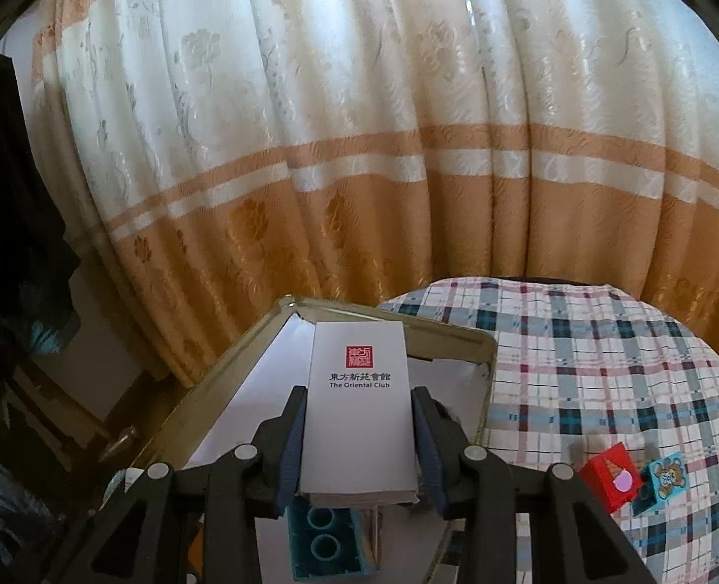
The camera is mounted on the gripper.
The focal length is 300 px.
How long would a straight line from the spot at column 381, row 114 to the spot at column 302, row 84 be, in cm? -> 11.0cm.
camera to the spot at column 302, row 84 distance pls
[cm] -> 31.8cm.
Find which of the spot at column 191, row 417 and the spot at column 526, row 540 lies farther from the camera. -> The spot at column 191, row 417.
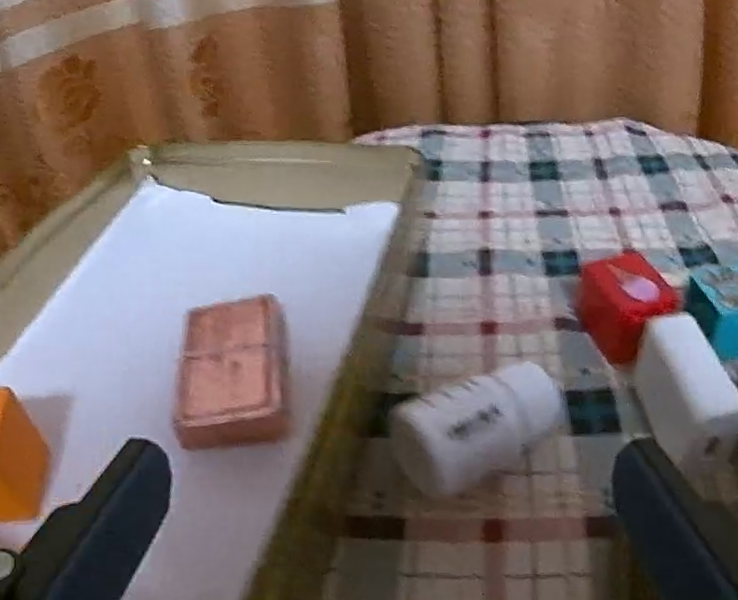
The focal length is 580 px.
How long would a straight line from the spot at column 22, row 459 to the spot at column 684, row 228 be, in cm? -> 36.0cm.
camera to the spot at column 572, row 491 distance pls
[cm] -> 18.9cm.
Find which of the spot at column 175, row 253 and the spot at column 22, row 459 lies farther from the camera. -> The spot at column 175, row 253.
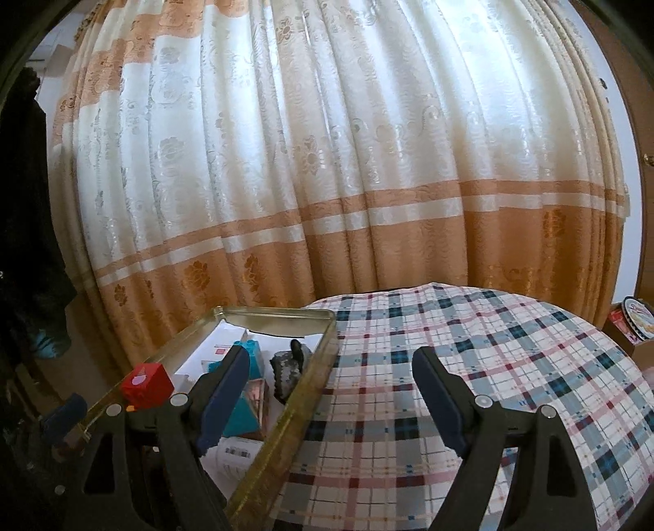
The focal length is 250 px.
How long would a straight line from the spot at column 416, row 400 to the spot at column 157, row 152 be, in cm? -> 72.4cm.
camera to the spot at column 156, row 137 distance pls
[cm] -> 44.8cm.
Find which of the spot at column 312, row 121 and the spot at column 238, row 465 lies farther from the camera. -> The spot at column 312, row 121.
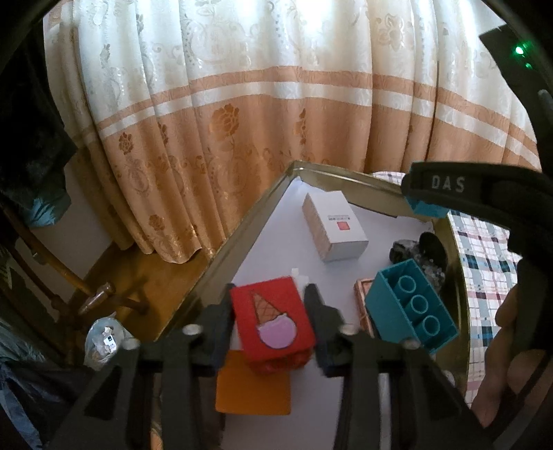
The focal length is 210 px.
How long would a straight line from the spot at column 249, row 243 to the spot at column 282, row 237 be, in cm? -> 3.6cm.
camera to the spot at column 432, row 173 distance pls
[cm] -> 6.6cm.
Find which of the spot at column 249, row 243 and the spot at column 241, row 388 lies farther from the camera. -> The spot at column 249, row 243.
